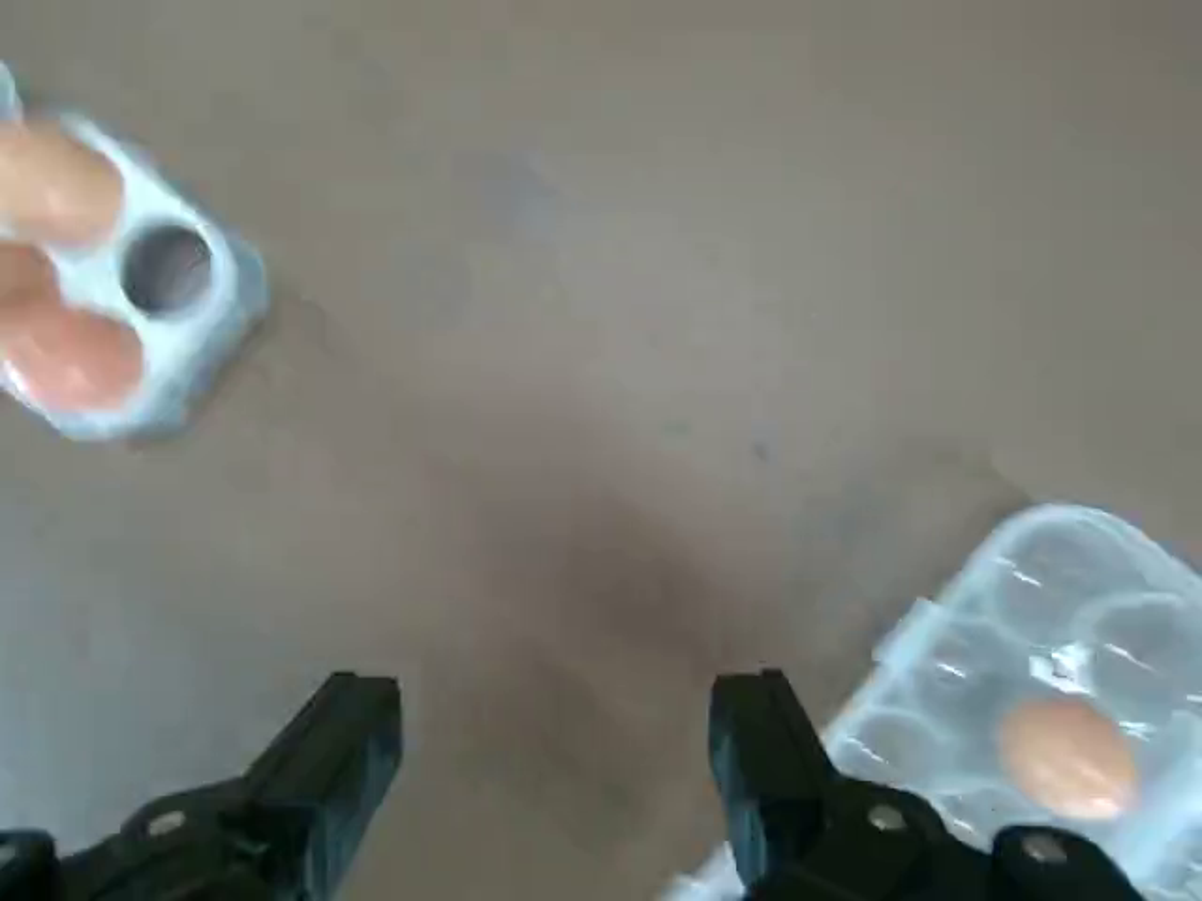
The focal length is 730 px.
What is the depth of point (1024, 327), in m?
0.294
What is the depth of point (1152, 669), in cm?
28.3
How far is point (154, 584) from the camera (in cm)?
32.6
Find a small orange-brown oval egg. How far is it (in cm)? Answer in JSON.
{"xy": [72, 361], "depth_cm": 26.6}
